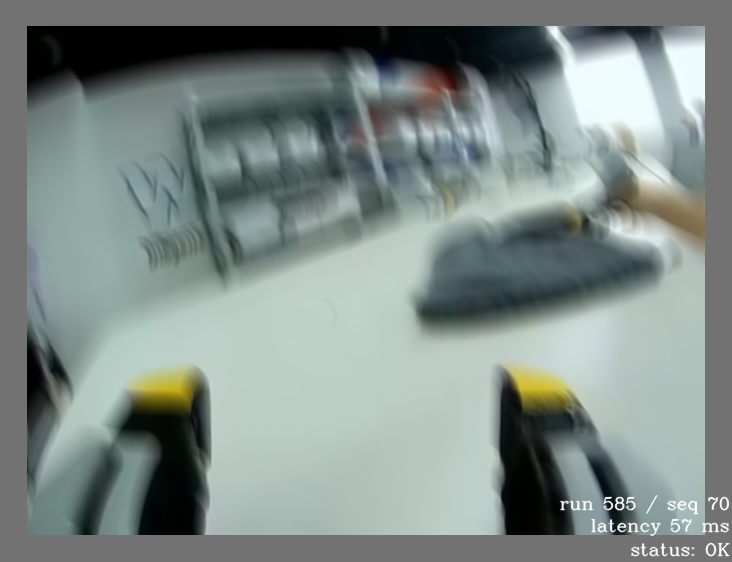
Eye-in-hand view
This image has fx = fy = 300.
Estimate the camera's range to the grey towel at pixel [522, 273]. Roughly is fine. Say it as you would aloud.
Thirty-six centimetres
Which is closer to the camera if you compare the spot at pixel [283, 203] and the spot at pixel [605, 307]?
The spot at pixel [605, 307]
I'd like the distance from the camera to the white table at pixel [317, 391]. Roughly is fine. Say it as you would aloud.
Twenty-seven centimetres
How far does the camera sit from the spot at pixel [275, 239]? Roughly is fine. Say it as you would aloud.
Two hundred thirty centimetres
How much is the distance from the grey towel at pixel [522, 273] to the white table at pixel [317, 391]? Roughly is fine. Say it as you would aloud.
Twenty-nine centimetres
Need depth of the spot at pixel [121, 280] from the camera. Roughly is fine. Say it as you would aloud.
One hundred eighty-four centimetres
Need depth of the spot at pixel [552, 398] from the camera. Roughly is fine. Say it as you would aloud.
Nine centimetres
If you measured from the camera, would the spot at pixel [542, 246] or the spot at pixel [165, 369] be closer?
The spot at pixel [165, 369]
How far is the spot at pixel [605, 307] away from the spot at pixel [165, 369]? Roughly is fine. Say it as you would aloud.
Fifty-eight centimetres
